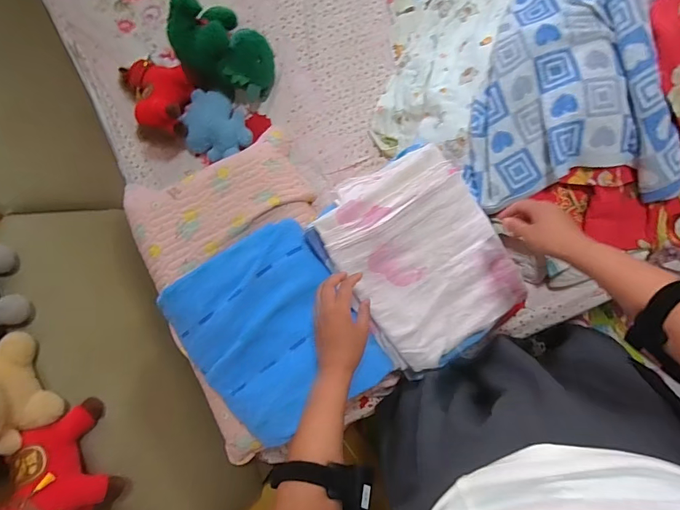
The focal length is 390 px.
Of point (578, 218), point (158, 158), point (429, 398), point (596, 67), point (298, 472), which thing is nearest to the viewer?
point (298, 472)

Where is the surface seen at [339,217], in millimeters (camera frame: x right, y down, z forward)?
(-2, -64, 666)

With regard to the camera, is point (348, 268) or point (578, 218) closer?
point (348, 268)

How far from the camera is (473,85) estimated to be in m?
0.782

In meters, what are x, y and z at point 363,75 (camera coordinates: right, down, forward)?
(0.060, -0.463, 0.997)

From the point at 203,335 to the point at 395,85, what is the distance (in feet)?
2.382

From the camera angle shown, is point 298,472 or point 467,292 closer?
point 298,472

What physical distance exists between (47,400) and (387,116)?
0.904 meters

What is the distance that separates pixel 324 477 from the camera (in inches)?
16.93

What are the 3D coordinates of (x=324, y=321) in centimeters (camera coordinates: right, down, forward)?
(-2.2, 9.6, 55.8)

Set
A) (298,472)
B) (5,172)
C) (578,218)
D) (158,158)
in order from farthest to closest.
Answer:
(158,158) > (5,172) > (578,218) > (298,472)

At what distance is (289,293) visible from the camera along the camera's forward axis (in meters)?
0.686

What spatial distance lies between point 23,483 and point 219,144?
30.61 inches

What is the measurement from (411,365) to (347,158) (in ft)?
1.786

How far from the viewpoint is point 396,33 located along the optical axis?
0.988m

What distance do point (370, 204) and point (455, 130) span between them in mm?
278

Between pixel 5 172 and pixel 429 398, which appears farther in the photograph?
pixel 5 172

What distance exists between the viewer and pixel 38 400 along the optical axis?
65.4 centimetres

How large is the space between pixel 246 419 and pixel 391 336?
12.00 inches

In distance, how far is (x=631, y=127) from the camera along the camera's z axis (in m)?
0.691

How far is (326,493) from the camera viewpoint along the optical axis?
16.50 inches

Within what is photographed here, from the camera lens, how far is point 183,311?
0.682 metres

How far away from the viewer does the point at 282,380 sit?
679 millimetres
